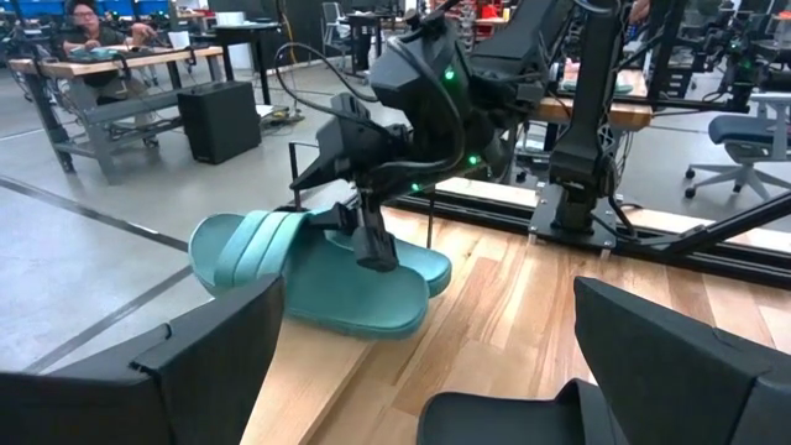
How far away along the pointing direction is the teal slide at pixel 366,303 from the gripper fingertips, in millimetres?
259 millimetres.
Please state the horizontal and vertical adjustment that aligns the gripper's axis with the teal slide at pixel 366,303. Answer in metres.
0.043 metres left; 0.157 metres down.
